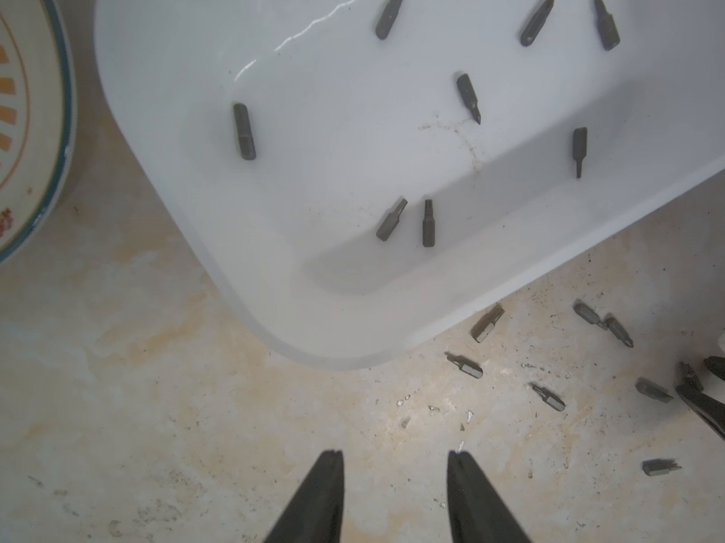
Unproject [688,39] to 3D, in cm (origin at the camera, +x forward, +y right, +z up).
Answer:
(15.9, 18.0, 12.0)

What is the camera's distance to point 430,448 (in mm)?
196

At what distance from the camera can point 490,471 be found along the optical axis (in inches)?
7.76

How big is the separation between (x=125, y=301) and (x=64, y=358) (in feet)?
0.17

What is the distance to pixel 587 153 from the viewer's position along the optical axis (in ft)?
0.55

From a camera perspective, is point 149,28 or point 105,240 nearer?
point 149,28

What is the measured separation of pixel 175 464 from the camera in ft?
0.65

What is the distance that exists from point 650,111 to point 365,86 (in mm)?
161

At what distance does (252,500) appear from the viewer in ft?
0.66

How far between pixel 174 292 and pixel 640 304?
0.28 meters

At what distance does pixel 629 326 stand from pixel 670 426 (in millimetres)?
79

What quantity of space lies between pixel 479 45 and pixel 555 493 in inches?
10.63

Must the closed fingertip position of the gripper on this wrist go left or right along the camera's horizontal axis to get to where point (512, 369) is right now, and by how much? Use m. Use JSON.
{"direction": "right", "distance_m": 0.090}

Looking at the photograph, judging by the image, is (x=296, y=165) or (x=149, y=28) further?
(x=296, y=165)

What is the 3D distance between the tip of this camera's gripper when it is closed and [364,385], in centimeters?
9.8

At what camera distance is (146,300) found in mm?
185

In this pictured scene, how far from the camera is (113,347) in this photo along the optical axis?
18.9 cm

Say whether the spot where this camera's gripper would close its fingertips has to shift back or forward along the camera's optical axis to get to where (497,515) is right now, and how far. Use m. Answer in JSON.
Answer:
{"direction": "back", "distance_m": 0.031}

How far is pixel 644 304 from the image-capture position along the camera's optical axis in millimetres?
180

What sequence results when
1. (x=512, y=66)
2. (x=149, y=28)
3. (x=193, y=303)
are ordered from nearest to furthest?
(x=149, y=28) → (x=512, y=66) → (x=193, y=303)

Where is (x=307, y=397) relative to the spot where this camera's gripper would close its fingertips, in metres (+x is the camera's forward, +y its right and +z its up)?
(0.099, -0.040, -0.021)

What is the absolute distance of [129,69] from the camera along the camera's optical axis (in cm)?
11.3

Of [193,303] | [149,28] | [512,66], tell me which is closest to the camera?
[149,28]

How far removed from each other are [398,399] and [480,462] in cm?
7.1

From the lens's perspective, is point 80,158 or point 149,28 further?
point 80,158

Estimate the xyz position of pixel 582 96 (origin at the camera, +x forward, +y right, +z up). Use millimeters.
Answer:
(163, 122, 91)

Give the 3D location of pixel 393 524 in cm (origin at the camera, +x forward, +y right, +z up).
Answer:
(20.3, 2.2, -16.3)
